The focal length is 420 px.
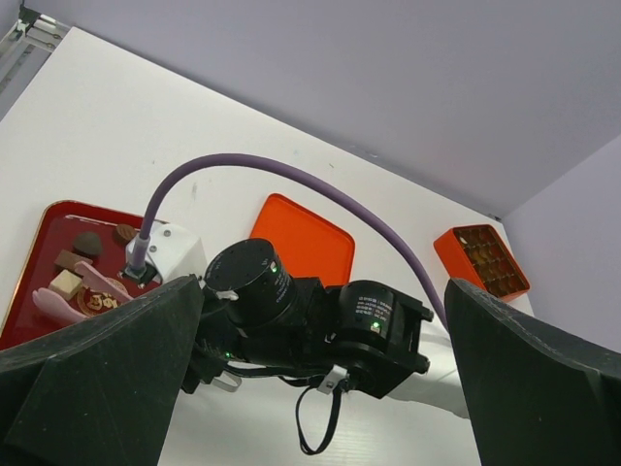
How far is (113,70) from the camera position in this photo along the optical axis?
2.452ft

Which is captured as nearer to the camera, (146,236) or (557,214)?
(146,236)

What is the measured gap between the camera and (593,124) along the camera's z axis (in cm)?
93.2

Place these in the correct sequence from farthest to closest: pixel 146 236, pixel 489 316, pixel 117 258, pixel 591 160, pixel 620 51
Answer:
pixel 591 160
pixel 620 51
pixel 117 258
pixel 146 236
pixel 489 316

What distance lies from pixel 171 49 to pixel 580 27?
2.505ft

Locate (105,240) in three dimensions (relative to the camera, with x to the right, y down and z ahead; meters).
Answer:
(-0.266, 0.010, 0.565)

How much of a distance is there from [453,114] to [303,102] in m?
0.332

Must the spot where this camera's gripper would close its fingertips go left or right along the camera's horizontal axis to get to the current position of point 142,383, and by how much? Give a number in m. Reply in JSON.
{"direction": "left", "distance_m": 0.047}

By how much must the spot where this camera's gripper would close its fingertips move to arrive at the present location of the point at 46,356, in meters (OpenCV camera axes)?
(-0.054, 0.005, -0.069)

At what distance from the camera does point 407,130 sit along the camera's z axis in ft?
3.112

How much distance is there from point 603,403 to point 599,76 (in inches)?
39.97

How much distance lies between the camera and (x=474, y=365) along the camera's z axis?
0.373 feet

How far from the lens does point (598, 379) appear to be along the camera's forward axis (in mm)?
61

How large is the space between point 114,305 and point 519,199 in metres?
1.044

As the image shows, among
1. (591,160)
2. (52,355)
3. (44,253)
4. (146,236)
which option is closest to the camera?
(52,355)

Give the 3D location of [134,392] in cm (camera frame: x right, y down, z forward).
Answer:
(-4.2, 3.8, 10.3)

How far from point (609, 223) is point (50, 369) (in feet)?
3.674

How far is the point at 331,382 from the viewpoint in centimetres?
31.3

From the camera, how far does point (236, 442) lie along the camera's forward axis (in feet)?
1.656

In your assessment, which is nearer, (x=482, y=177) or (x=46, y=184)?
(x=46, y=184)

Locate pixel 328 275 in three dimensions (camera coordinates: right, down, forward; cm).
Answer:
(3.2, 7.3, 72.4)

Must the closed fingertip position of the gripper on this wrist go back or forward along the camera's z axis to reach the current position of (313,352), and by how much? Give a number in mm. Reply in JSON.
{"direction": "forward", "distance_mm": 169}

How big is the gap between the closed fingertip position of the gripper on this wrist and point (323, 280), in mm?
566

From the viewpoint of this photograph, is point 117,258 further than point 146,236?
Yes

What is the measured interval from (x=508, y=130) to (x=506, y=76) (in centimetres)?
15.2

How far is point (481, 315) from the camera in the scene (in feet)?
0.355

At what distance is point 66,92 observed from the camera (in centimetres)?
67.2
